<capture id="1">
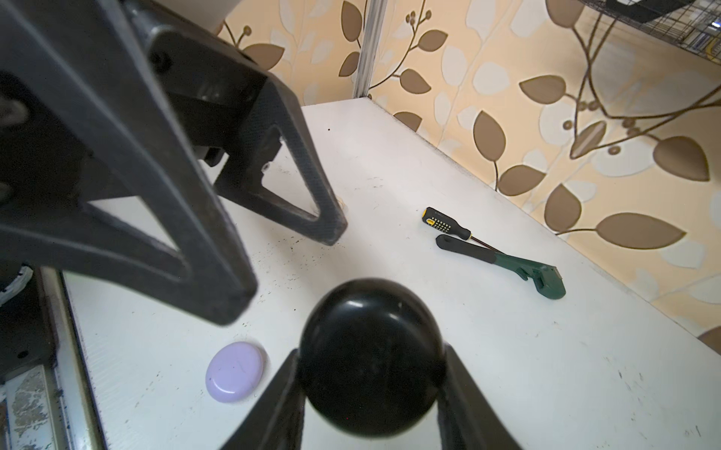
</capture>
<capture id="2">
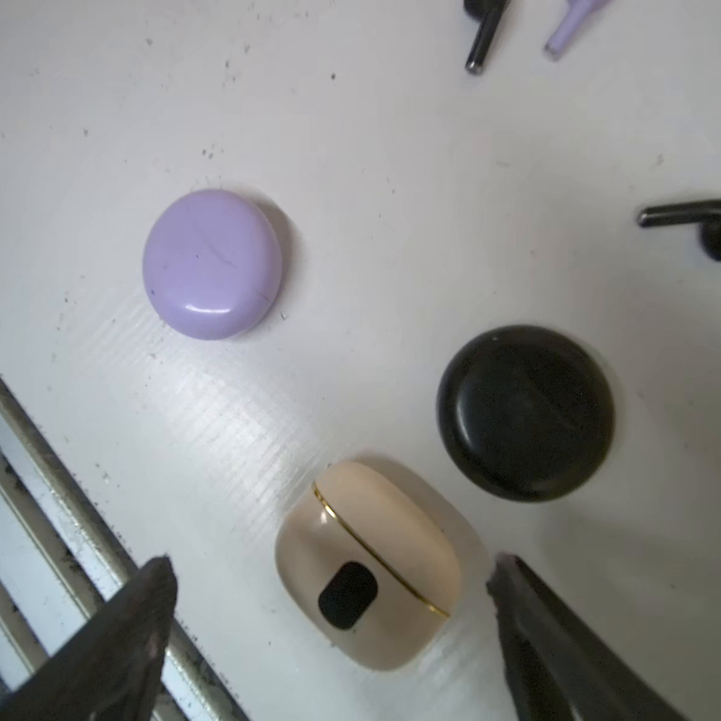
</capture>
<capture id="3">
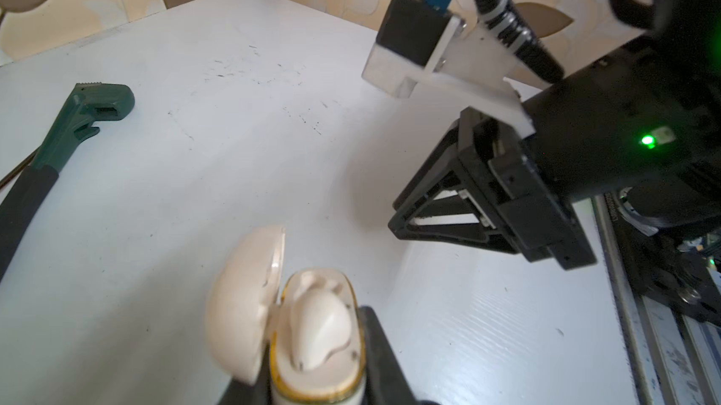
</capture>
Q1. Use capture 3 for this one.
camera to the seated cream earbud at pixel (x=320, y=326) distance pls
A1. 6 centimetres

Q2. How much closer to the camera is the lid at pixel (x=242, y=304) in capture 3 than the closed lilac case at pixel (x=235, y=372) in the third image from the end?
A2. 17 centimetres

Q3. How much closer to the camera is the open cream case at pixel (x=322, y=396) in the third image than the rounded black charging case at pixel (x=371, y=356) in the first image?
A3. 2 centimetres

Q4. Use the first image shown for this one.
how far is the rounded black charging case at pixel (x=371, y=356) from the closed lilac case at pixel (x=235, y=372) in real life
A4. 23 centimetres

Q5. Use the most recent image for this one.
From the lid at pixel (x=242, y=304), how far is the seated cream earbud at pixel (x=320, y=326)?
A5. 2 centimetres

